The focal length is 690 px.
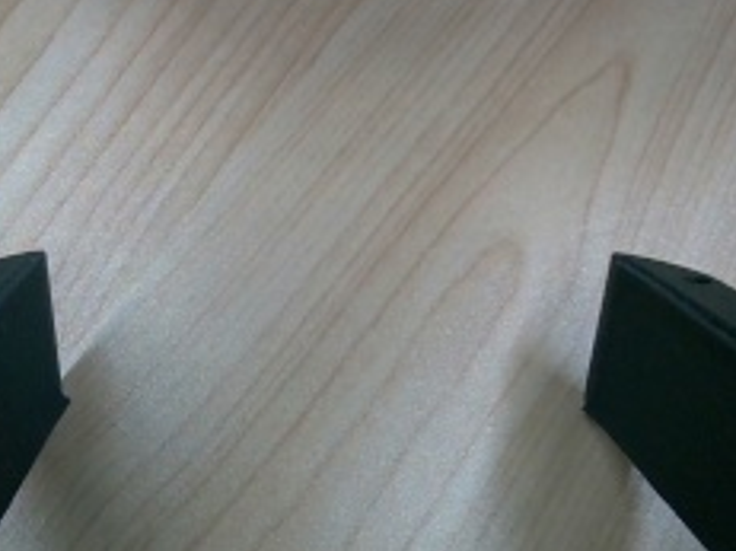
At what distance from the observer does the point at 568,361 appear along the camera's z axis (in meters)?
0.109

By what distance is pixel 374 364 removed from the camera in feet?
0.342

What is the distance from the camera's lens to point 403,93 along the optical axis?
129 millimetres

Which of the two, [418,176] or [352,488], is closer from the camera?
[352,488]

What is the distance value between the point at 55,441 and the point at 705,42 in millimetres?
139

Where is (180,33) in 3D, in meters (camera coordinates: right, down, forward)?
(-0.036, -0.047, 0.129)

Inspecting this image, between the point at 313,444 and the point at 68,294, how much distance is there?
4.5 centimetres

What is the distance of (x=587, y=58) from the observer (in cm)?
13.9

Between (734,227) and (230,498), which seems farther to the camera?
(734,227)

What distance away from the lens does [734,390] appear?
7.5 centimetres

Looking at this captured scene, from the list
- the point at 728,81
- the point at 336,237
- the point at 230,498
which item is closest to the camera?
the point at 230,498

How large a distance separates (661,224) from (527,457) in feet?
0.158

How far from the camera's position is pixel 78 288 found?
103mm

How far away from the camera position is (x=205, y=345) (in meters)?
0.102

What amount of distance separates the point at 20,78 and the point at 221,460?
0.264ft

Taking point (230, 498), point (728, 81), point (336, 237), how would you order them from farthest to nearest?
1. point (728, 81)
2. point (336, 237)
3. point (230, 498)

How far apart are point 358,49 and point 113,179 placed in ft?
0.174

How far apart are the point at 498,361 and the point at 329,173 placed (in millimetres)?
42

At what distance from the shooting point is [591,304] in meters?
0.114

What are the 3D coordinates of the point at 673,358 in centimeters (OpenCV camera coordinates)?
(3.4, 0.9, 8.3)

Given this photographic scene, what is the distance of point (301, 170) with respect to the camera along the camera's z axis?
11.9cm

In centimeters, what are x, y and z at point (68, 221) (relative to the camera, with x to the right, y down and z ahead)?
(-4.9, -0.9, 10.8)

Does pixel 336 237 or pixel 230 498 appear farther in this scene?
pixel 336 237
